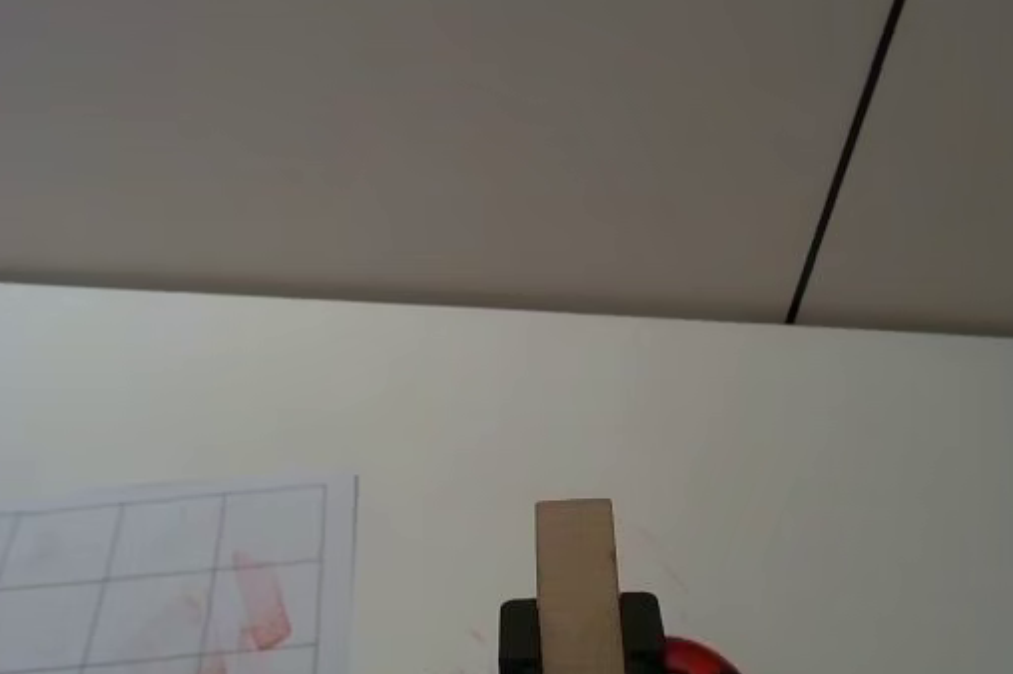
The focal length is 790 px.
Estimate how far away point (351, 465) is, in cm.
32.6
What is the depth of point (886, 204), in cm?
34.4
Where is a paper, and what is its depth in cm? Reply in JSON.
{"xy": [122, 599], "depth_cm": 29.1}
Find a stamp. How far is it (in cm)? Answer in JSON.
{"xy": [577, 609], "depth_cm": 17.0}
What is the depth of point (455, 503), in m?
0.320
